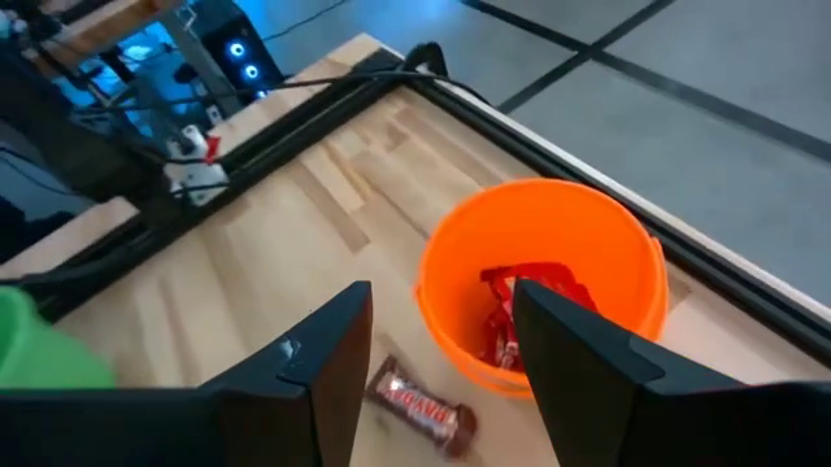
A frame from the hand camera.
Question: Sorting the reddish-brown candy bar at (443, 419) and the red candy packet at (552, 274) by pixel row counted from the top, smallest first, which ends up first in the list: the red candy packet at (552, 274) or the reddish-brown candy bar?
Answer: The red candy packet

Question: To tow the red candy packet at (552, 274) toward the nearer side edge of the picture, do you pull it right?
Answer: Yes

